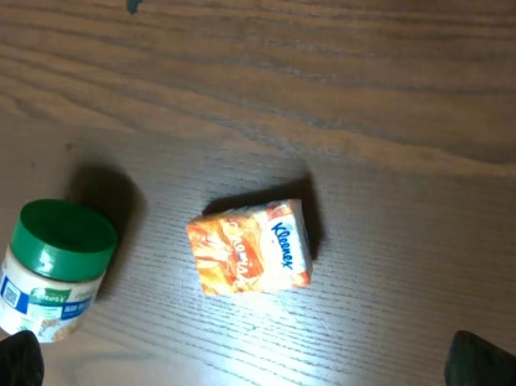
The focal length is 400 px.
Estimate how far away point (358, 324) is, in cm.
27.3
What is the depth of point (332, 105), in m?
0.24
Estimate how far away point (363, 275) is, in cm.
26.3
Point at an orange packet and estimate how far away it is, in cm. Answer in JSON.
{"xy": [249, 240], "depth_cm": 24.6}
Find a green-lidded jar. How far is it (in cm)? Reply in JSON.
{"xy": [64, 240], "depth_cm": 26.0}
